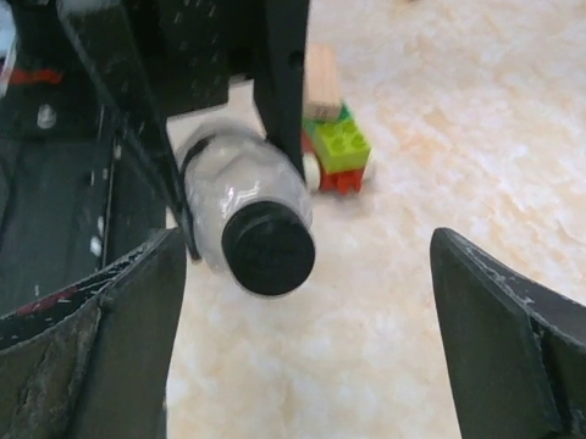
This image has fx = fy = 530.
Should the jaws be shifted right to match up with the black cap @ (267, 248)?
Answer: no
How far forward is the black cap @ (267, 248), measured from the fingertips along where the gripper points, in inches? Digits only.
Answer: 0.4
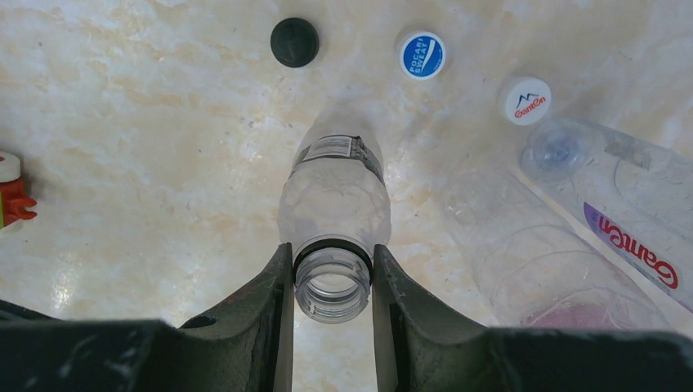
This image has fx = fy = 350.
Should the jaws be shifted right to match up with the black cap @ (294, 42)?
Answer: no
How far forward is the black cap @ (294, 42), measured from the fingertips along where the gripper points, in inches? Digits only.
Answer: 5.3
